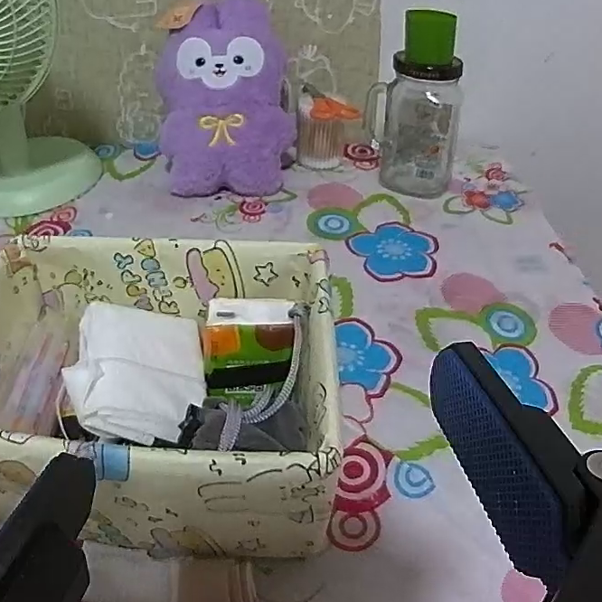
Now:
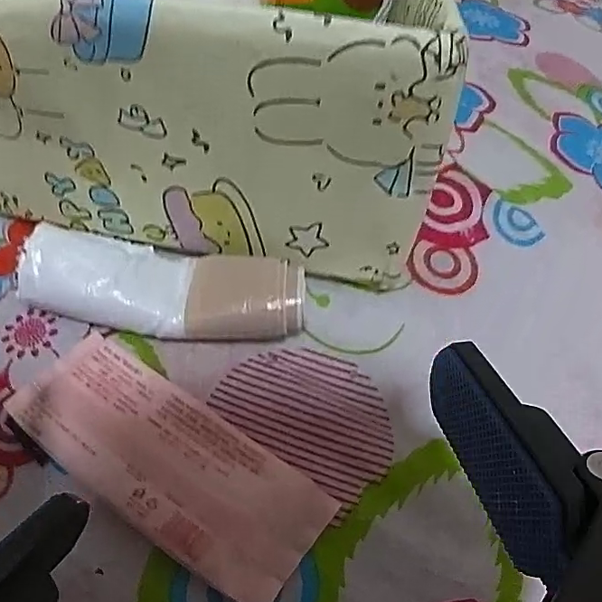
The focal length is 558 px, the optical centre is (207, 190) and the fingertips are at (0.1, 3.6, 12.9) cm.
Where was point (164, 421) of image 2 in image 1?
out of view
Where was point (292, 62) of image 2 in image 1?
[224, 483]
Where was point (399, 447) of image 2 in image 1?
out of view
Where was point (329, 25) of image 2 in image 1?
[245, 463]
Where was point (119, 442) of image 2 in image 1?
out of view
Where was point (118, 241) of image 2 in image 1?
[122, 549]
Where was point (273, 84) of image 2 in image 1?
[213, 491]
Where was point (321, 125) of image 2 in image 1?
[248, 504]
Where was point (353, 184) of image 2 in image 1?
[275, 522]
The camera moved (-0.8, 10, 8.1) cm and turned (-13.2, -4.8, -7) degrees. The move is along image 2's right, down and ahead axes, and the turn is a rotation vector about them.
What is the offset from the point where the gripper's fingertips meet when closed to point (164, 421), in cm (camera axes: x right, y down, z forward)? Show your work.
Match in image 1: out of view, so can't triangulate
Estimated depth ≈ 14.2 cm
Right of the camera ≈ -1.2 cm
Down from the camera ≈ 6.3 cm
Offset = (right, down, depth) - fingertips = (-1.2, 6.3, 14.2) - (0.1, 3.6, 12.9) = (-1.3, 2.7, 1.3) cm
Is that point where the fingertips would close? no
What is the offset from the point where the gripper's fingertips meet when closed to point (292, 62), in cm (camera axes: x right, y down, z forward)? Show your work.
Match in image 1: (224, 483)
Lens distortion: too large to triangulate
Estimated depth ≈ 13.6 cm
Right of the camera = (x - centre x) * depth / focal length = (292 - 207) * 13.6 / 558 = 2.1 cm
Down from the camera = (y - centre y) * depth / focal length = (62 - 190) * 13.6 / 558 = -3.1 cm
Offset = (right, down, depth) - fingertips = (2.1, -3.1, 13.6) - (0.1, 3.6, 12.9) = (2.0, -6.7, 0.7) cm
Is that point where the fingertips would close? no
